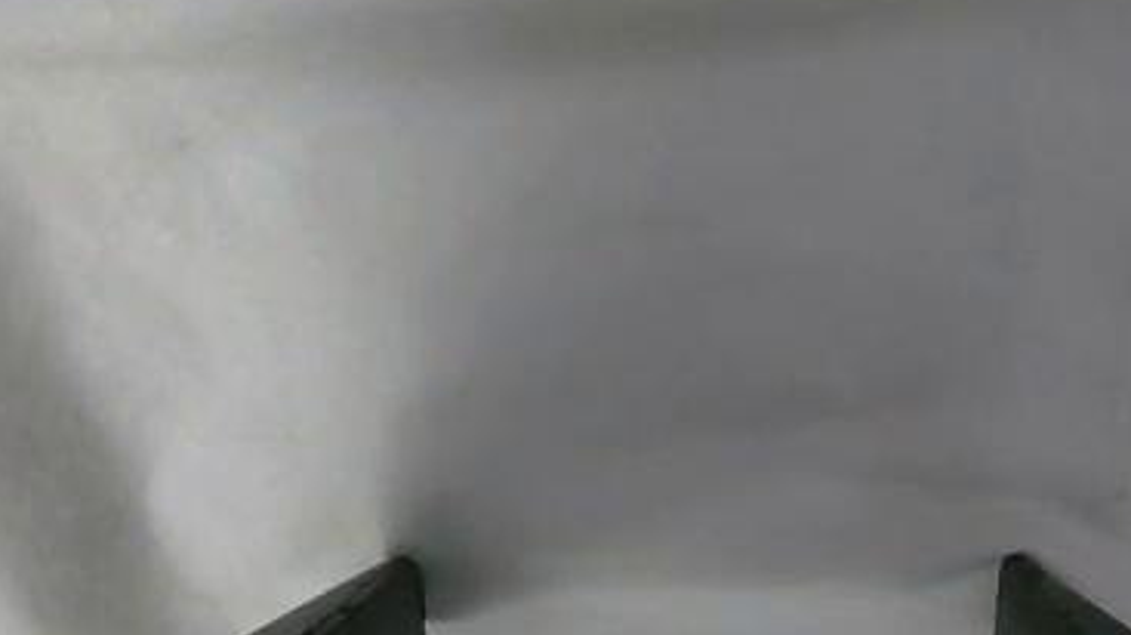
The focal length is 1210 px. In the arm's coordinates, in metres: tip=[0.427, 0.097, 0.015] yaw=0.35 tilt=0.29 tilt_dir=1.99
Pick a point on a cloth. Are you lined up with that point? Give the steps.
Cloth: at (704, 177)
Going straight down, the gripper lands at: (703, 588)
Offset right in the picture ≈ 0.001 m
Offset up in the picture ≈ 0.054 m
Picture right, in the arm's axes = (cos(yaw), sin(yaw)) = (cos(0.35), sin(0.35)) = (0.939, 0.343)
Picture up, in the arm's axes = (-sin(yaw), cos(yaw)) = (-0.343, 0.939)
Move = offset right * picture right + offset up * picture up = 0.001 * (0.939, 0.343) + 0.054 * (-0.343, 0.939) = (-0.018, 0.051) m
Goal = tip + move = (0.427, 0.097) + (-0.018, 0.051) = (0.409, 0.148) m
Length of the move = sqrt((-0.018)^2 + 0.051^2) = 0.054 m
Lined up (within 0.02 m)? 0.054 >= 0.02, so no
